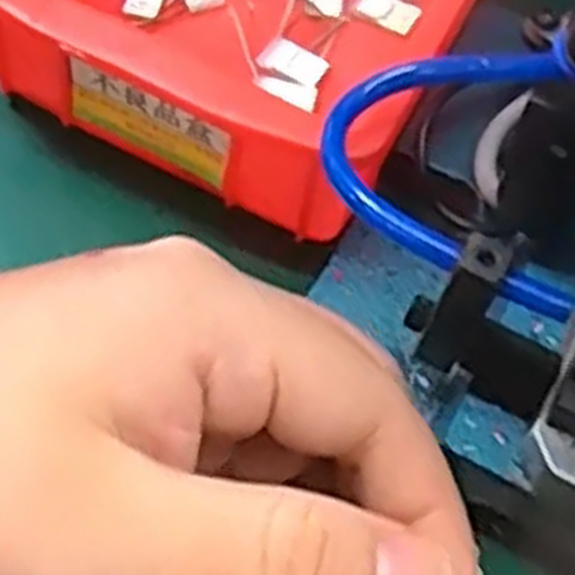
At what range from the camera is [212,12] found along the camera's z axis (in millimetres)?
347

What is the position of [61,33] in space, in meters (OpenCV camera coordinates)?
(-0.058, -0.065, 0.272)

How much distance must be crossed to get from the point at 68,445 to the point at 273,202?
14.4 centimetres

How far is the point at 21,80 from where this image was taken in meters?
0.314

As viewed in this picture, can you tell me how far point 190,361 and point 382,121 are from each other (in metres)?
0.101

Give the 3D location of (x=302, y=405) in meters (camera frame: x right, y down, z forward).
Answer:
(0.002, 0.021, 0.199)

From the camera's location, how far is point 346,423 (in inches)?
8.00

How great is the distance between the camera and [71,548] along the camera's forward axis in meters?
0.178

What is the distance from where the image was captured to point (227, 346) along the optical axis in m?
0.191

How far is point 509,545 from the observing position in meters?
0.288

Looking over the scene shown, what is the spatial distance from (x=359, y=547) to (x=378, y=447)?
20mm

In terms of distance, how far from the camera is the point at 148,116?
30.7 centimetres

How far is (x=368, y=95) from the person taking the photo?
0.255 meters

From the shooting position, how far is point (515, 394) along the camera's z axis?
0.871 ft

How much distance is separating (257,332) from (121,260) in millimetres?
29

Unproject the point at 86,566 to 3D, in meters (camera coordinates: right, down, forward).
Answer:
(-0.032, 0.045, 0.179)
